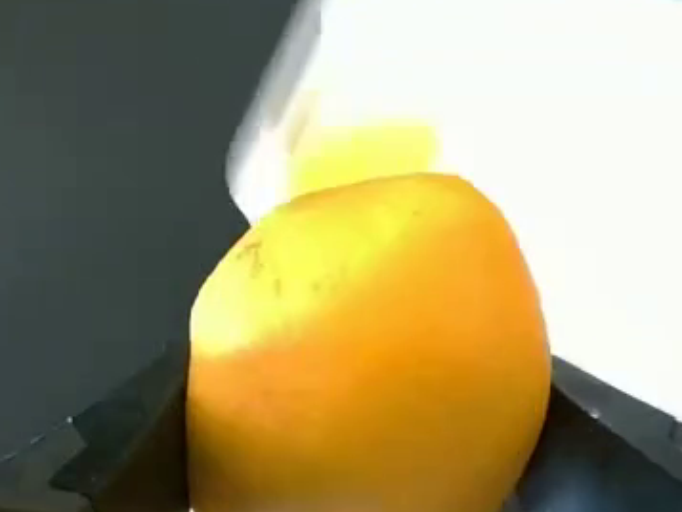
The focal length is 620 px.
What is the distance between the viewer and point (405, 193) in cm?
8.8

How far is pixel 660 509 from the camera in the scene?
65mm

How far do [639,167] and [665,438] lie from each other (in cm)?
25.6

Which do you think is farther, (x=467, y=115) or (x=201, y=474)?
(x=467, y=115)

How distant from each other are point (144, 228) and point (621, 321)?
233 millimetres

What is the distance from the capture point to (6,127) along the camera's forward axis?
1.109 ft

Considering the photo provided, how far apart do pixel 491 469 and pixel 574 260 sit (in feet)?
0.736

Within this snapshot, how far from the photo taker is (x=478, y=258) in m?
0.085

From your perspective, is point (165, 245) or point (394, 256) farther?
point (165, 245)

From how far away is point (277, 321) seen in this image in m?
0.079

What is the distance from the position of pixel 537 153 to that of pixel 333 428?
25.7cm

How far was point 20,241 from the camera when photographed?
32.0 cm

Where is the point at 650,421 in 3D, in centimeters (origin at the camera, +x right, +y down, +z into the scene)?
(3.7, 2.0, 7.8)

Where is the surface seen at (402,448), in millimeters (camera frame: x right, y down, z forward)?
(8, 24, 79)

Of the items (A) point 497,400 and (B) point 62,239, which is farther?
(B) point 62,239

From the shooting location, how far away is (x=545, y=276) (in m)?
0.290

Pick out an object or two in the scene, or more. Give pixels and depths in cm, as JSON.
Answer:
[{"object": "orange fruit", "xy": [362, 381], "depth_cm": 7.7}]

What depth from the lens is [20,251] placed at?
0.319 metres
